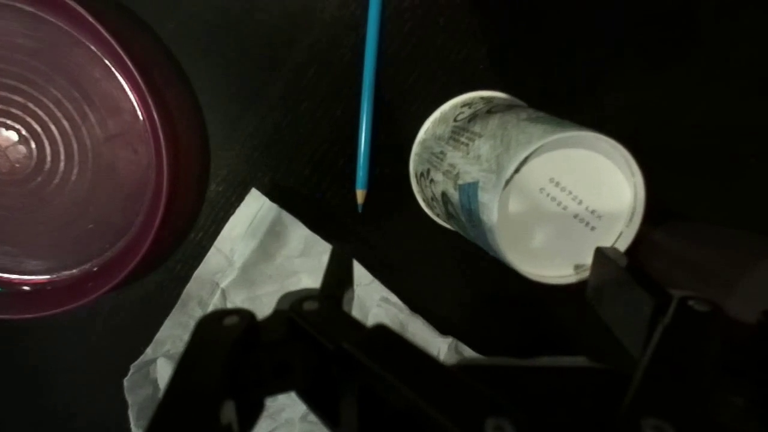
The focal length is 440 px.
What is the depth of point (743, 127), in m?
0.283
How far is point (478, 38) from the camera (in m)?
0.252
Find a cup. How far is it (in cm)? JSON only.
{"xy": [566, 210], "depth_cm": 16.7}
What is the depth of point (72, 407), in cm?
29.3
